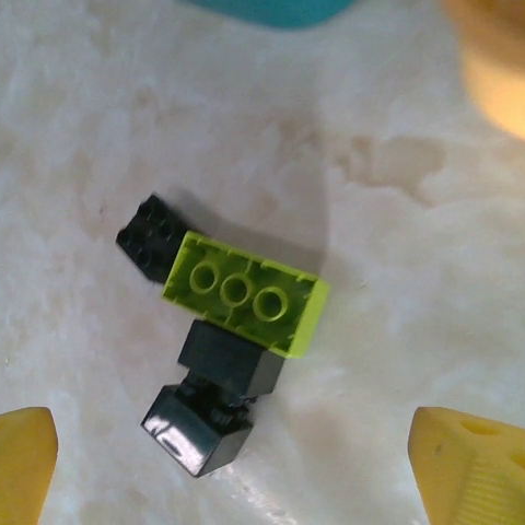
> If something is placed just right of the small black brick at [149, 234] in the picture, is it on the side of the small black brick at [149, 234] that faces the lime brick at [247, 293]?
yes
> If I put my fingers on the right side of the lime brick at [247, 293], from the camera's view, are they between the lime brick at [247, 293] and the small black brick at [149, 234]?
no
